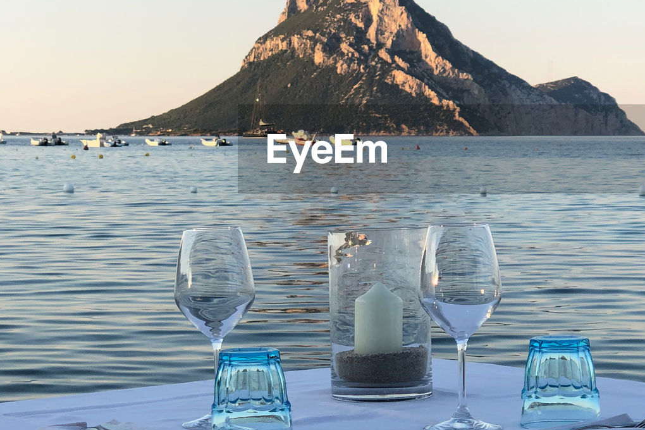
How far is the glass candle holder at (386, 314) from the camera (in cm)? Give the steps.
Opposite edges: (378, 227), (382, 400)
Physical size ≈ 28.7 cm
Size in pixels = √((382 - 378)² + (400 - 227)²) = 173 px
Focal length ≈ 1210 px
Depth = focal length · physical size / size in pixels = 1210 · 28.7 / 173 = 200.7 cm
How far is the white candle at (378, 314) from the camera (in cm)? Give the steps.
Opposite edges: (379, 281), (378, 353)
Physical size ≈ 11.7 cm
Size in pixels = √((379 - 378)² + (353 - 281)²) = 72 px
Depth = focal length · physical size / size in pixels = 1210 · 11.7 / 72 = 196.6 cm
